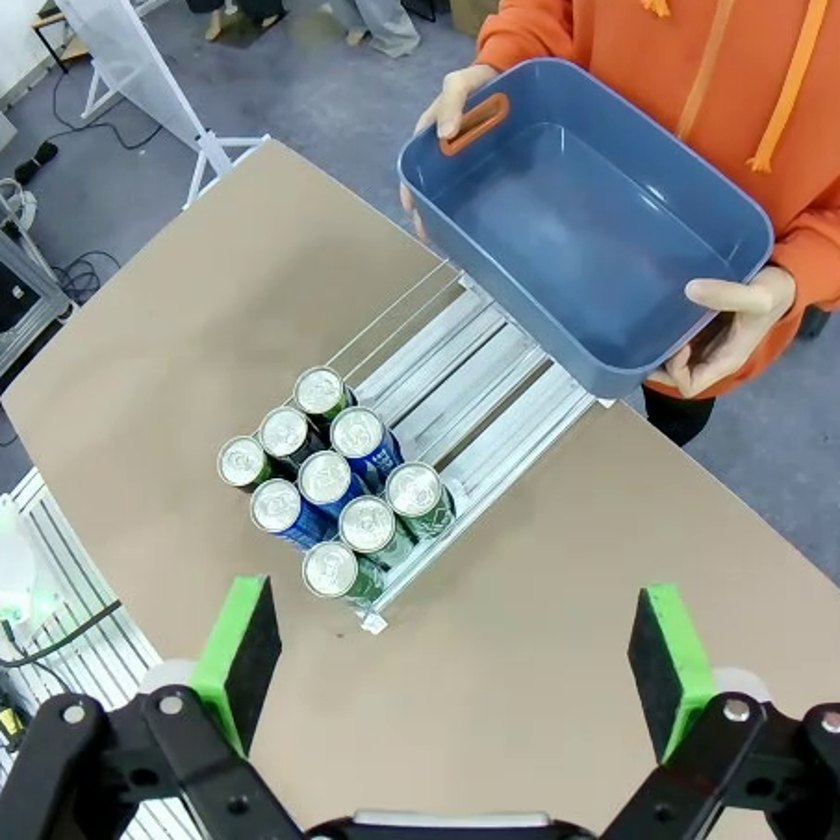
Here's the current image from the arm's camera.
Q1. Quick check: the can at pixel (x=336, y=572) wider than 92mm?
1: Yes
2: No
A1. 2

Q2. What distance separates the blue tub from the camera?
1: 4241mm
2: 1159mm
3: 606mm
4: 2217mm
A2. 3

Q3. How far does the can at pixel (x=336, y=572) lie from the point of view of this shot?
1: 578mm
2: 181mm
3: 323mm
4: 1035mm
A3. 1

